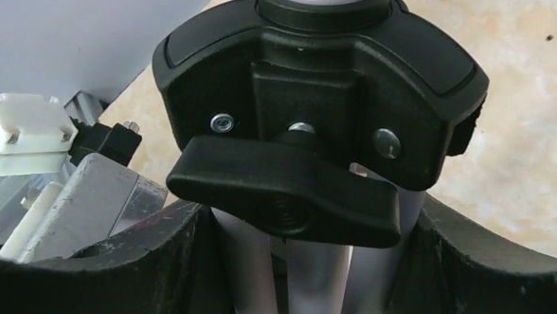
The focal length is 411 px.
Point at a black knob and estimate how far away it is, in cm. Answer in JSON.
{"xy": [287, 190], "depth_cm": 6.9}
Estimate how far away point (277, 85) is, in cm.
7.9
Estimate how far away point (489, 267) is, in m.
0.060
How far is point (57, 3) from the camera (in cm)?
48.3
